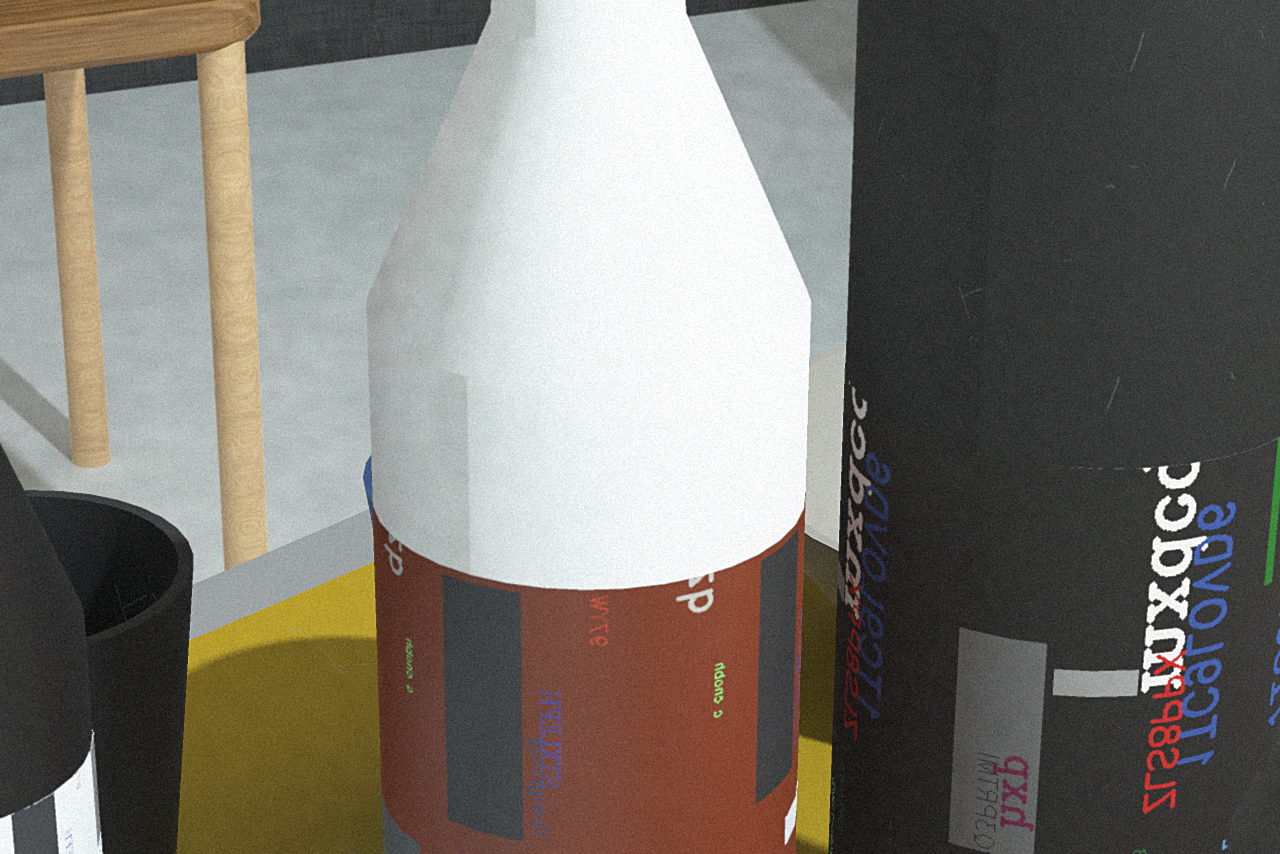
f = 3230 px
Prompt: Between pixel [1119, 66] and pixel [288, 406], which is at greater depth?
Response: pixel [288, 406]

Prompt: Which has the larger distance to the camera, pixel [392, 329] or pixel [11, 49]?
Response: pixel [11, 49]

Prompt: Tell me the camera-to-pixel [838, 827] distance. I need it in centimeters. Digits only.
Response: 63.6

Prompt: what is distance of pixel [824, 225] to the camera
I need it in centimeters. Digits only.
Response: 283.2

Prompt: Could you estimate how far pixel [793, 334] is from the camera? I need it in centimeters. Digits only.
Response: 53.9

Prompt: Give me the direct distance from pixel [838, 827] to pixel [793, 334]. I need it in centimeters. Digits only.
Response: 13.6

